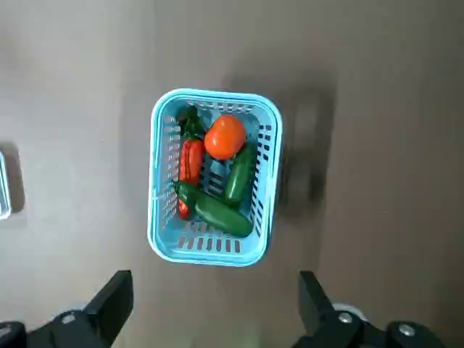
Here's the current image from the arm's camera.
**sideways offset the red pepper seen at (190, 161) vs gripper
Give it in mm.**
left: 76

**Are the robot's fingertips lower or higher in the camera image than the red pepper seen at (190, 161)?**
lower

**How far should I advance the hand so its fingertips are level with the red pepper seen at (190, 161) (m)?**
0.398

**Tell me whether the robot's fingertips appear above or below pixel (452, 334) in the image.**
above

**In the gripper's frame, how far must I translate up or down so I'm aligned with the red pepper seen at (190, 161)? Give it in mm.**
up: 36

